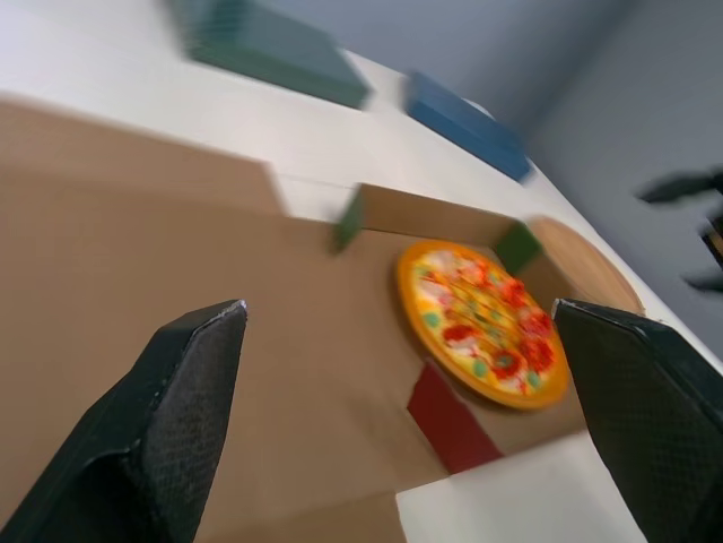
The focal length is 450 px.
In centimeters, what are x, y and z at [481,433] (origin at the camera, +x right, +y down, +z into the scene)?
(6.2, 8.6, 24.3)

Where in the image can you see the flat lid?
[171,260]

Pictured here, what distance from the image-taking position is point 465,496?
26.8 cm

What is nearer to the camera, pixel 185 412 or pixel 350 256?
pixel 185 412

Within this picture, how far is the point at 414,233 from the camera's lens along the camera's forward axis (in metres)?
0.44

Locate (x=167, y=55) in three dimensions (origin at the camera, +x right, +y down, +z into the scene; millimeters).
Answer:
(-196, -216, 433)

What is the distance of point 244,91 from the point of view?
0.47m

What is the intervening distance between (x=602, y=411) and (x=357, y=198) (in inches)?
11.71

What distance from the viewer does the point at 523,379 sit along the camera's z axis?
343 mm

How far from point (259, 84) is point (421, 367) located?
1.213 ft

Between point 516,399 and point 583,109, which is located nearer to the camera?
point 516,399

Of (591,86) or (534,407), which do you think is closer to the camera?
(534,407)

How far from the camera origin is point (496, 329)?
0.37m

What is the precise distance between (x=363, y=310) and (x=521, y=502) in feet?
0.53

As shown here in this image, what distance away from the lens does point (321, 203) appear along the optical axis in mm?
396

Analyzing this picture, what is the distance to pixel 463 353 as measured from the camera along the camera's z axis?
328 millimetres

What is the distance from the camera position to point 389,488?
240 millimetres

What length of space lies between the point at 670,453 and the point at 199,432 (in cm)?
7.3

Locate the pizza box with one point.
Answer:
(418, 208)
